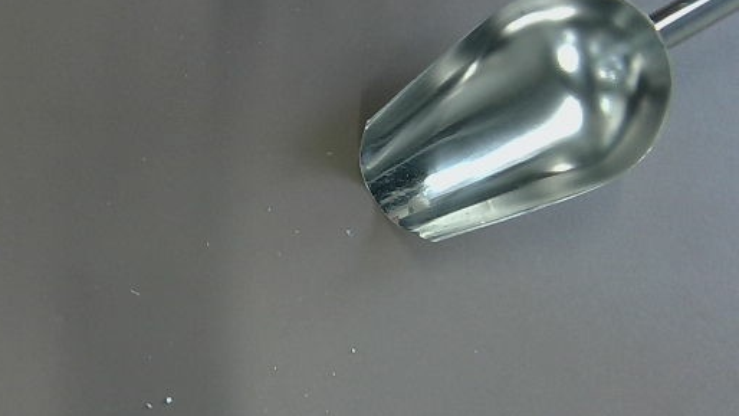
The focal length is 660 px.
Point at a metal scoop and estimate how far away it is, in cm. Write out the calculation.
Pixel: (516, 115)
Edge pixels: (505, 7), (617, 175)
Span in the image = √((617 - 505)² + (175 - 7)²) = 202 px
Actual span ≈ 9.6 cm
Depth = focal length · actual span / span in the image = 660 · 9.6 / 202 = 31.4 cm
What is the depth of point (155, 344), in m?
0.35
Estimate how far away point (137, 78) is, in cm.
35.2
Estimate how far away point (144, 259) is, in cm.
35.5
